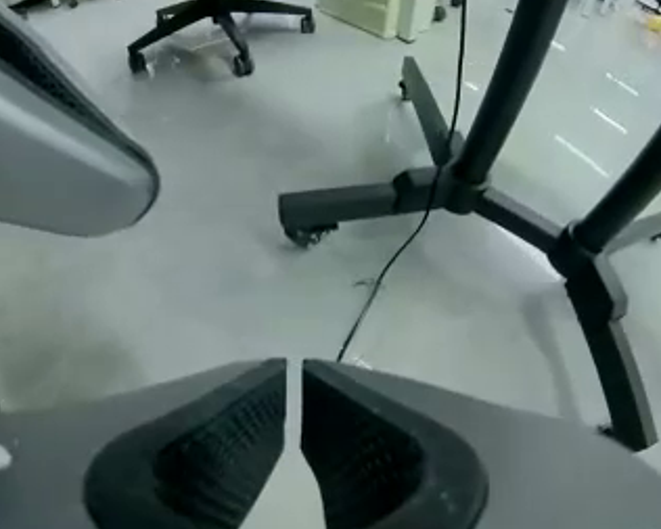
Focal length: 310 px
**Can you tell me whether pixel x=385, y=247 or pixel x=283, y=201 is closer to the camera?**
Pretty sure it's pixel x=283, y=201.

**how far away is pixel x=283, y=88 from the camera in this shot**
Its depth is about 73.2 cm.

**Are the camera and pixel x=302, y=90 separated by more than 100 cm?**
nope

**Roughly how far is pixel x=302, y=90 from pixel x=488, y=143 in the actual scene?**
I get 54.5 cm.

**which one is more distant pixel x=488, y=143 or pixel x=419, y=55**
Pixel x=419, y=55, by depth.

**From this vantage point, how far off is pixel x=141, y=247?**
Pixel x=141, y=247 sits about 47.4 cm away.

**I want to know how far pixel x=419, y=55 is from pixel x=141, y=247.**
Estimated: 101.1 cm.

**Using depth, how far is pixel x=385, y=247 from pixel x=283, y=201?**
roughly 19.8 cm

